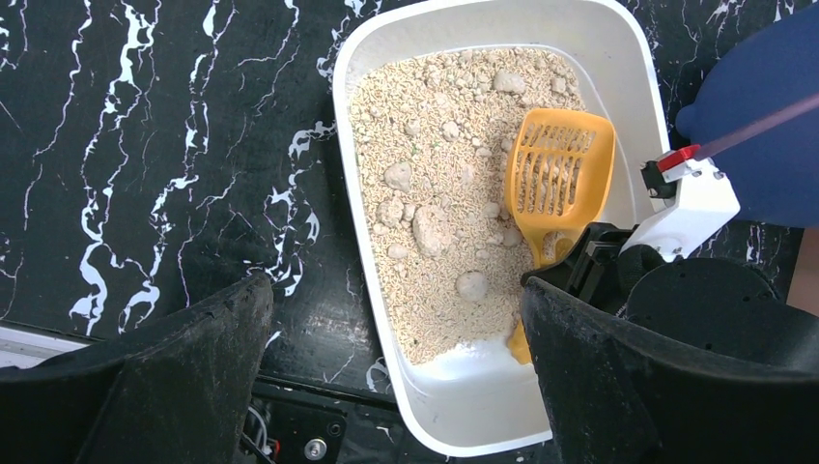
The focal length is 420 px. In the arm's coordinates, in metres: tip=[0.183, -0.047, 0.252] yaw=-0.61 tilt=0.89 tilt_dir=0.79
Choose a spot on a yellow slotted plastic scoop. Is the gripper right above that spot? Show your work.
Yellow slotted plastic scoop: at (561, 157)
Going straight down, the gripper lands at: (343, 252)
Offset right in the image ≈ 0.192 m
Offset up in the image ≈ 0.088 m
Image right, in the arm's axes = (cos(yaw), sin(yaw)) = (cos(-0.61), sin(-0.61)) = (0.820, -0.573)
Image up, in the arm's axes = (-sin(yaw), cos(yaw)) = (0.573, 0.820)
Move = offset right × image right + offset up × image up = 0.192 × (0.820, -0.573) + 0.088 × (0.573, 0.820) = (0.208, -0.038) m
Target = tip + move = (0.183, -0.047) + (0.208, -0.038) = (0.391, -0.085) m
Distance to move = √(0.208² + (-0.038)²) = 0.211 m
Lined up (within 0.02 m)? 0.211 ≥ 0.02, so no
